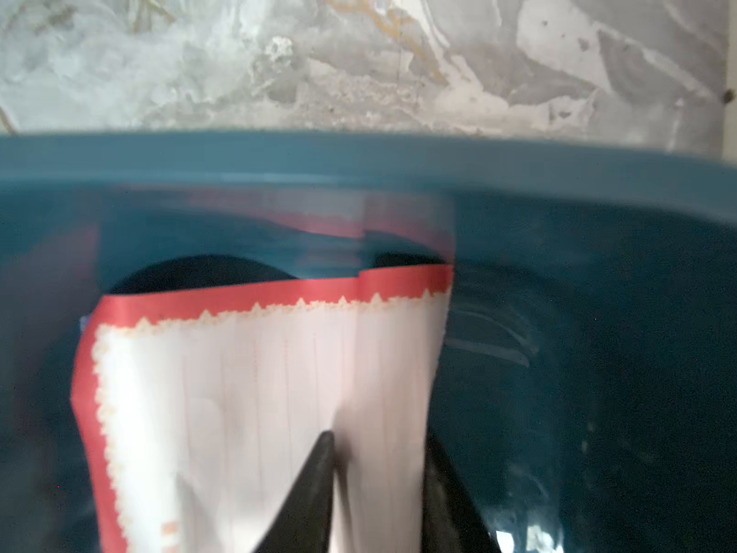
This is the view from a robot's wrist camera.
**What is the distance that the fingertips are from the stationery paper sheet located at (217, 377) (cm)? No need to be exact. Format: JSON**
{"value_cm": 5}

